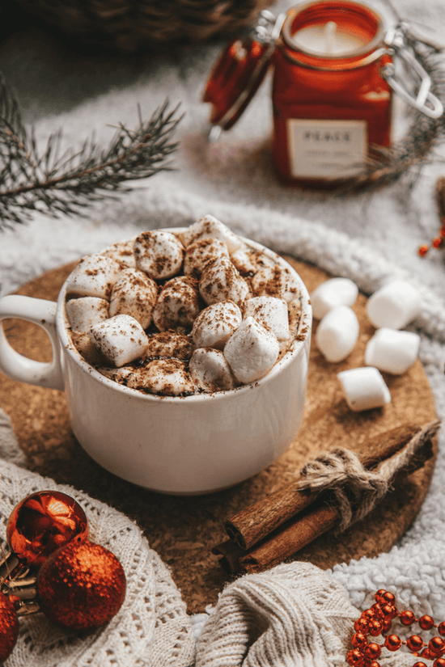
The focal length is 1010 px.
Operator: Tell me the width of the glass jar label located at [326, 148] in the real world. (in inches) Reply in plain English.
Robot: The breadth of the glass jar label located at [326, 148] is about 1.8 inches.
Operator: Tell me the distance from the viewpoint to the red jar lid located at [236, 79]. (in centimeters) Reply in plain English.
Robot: From the lens, the red jar lid located at [236, 79] is about 59.1 centimeters away.
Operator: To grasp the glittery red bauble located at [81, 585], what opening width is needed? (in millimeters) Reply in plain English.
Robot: To grasp the glittery red bauble located at [81, 585], the gripper must open about 31 millimeters.
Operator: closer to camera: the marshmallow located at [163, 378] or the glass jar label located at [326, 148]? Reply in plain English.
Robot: Of the marshmallow located at [163, 378] and the glass jar label located at [326, 148], the shallower in depth is the marshmallow.
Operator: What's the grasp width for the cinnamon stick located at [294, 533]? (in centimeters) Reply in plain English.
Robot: The estimated width of the cinnamon stick located at [294, 533] is 1.1 centimeters.
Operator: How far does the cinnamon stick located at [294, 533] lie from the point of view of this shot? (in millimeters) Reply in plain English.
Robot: Along the camera's viewing axis, the cinnamon stick located at [294, 533] is 396 millimeters out.
